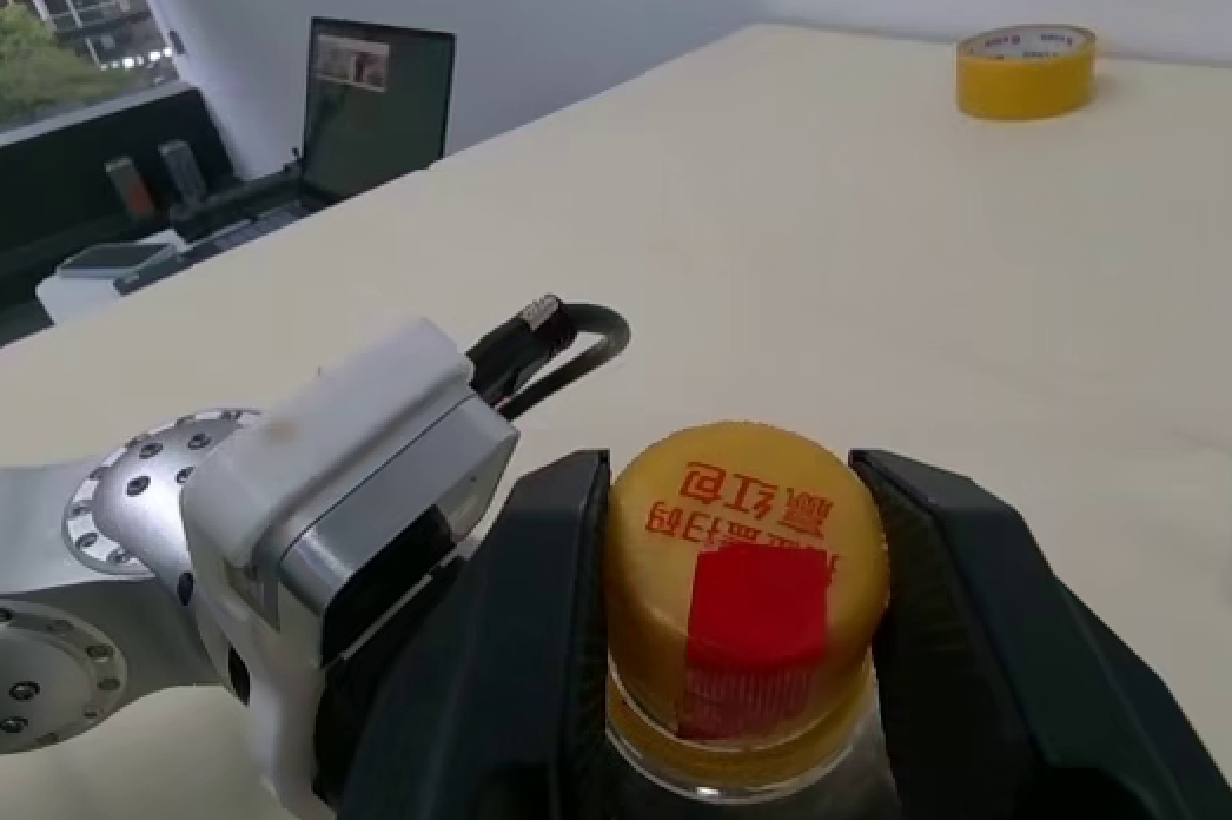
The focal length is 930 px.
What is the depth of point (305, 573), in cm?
14.2
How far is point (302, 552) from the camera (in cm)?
14.2
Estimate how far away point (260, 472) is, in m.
0.143
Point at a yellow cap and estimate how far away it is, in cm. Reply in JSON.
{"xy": [747, 585], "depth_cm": 8.1}
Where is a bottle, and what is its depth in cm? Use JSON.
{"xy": [710, 543], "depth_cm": 8.3}
